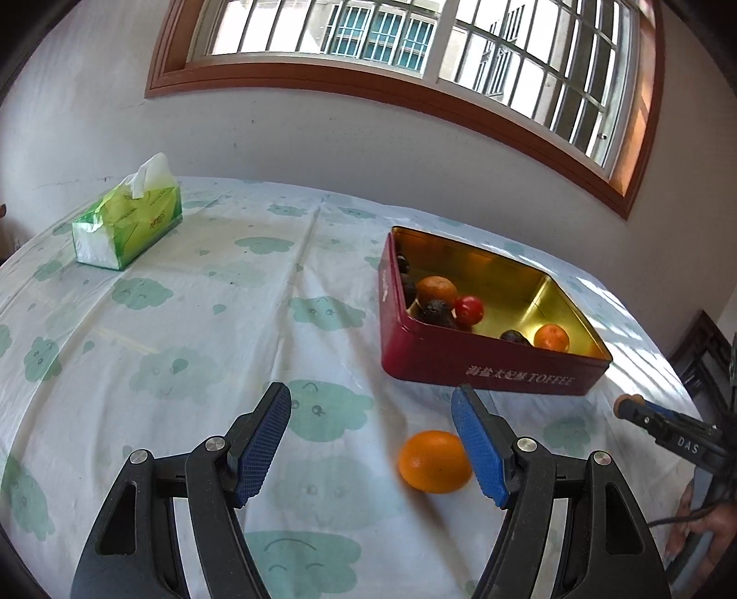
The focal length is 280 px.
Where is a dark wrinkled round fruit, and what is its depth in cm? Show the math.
Location: (436, 313)
Endpoints: (422, 309), (452, 315)
Size in pixels = sqrt((452 - 422)^2 + (315 - 309)^2) = 31 px
Physical size ≈ 2.6 cm
Distance from the camera = focal length * physical size / size in pixels = 280 * 2.6 / 31 = 23.5 cm
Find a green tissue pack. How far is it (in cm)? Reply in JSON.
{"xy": [139, 211], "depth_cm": 21.9}
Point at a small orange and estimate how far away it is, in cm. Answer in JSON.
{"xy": [433, 462], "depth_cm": 12.5}
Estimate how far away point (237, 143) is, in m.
0.550
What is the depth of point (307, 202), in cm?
44.9
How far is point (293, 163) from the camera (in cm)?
59.4
